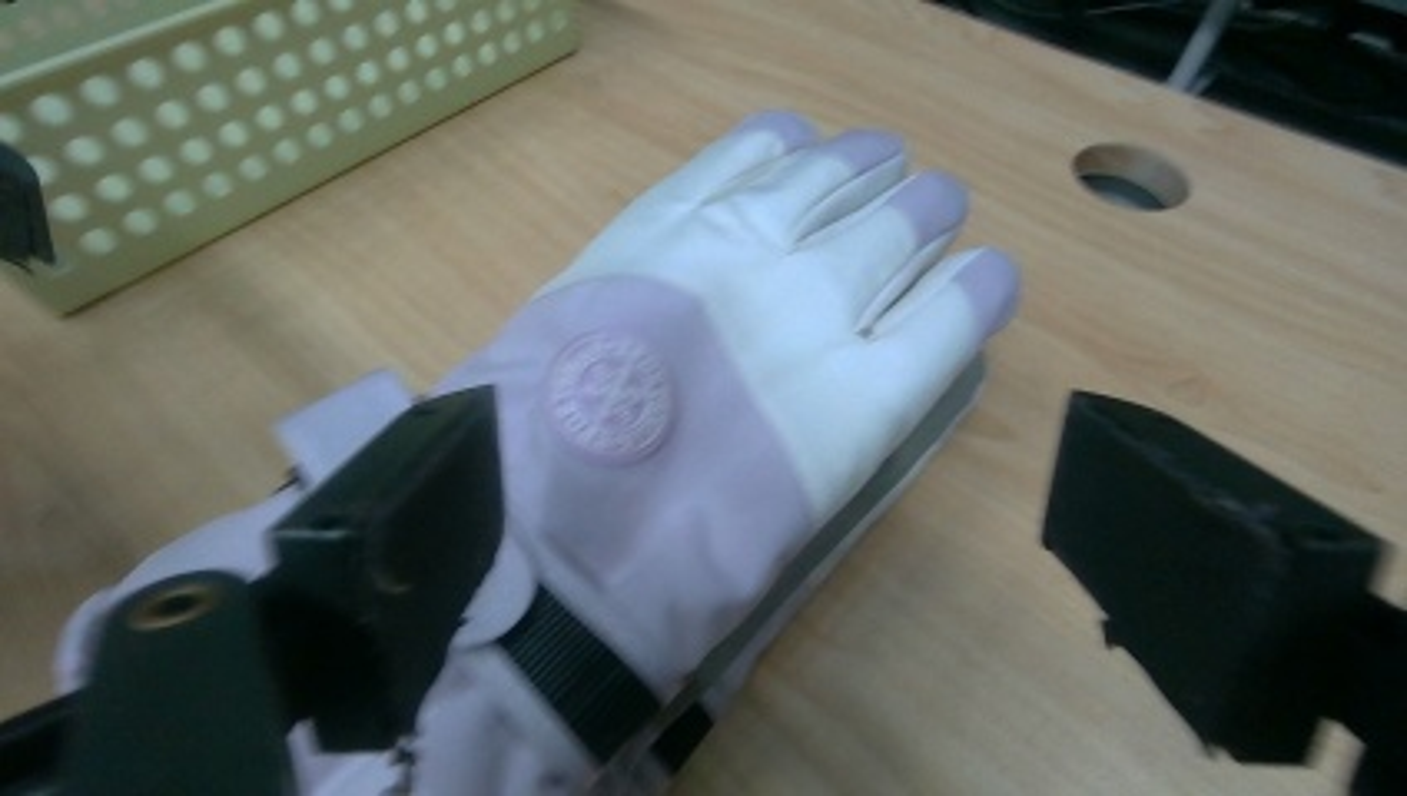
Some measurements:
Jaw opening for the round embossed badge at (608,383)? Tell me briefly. The breadth of the round embossed badge at (608,383) is about 2.8 centimeters.
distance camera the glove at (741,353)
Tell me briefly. From the lens, the glove at (741,353) is about 16.7 centimeters away.
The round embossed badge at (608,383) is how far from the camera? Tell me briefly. From the lens, the round embossed badge at (608,383) is about 15.7 centimeters away.
